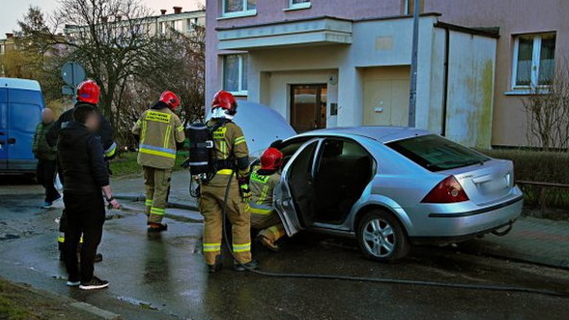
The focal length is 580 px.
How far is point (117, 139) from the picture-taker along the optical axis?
21937mm

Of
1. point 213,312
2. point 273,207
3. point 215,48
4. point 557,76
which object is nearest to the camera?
point 213,312

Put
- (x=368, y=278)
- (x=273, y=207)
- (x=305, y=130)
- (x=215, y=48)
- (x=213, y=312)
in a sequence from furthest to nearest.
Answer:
(x=215, y=48) → (x=305, y=130) → (x=273, y=207) → (x=368, y=278) → (x=213, y=312)

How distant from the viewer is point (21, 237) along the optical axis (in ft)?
25.1

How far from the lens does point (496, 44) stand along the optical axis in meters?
14.5

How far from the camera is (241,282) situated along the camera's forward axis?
18.7 feet

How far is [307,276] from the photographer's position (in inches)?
230

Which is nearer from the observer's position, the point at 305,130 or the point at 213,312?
the point at 213,312

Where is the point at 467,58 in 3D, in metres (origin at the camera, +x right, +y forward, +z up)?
(4.34, 13.84, 2.41)

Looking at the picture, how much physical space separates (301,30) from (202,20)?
2071 inches

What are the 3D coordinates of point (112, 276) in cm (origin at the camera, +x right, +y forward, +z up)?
(-177, 590, -119)

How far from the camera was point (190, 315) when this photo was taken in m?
4.72

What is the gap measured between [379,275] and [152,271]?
2381mm

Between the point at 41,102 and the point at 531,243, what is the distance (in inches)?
466

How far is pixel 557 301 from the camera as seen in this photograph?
5165mm

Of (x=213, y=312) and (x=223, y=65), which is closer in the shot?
(x=213, y=312)

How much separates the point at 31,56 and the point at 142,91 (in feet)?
15.2

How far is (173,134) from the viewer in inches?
315

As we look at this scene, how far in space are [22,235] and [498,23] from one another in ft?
39.0

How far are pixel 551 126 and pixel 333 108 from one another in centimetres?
532

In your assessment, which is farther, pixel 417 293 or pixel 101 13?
pixel 101 13

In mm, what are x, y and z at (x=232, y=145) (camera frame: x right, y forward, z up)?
(-544, 6009, 151)

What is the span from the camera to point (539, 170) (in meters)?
9.27
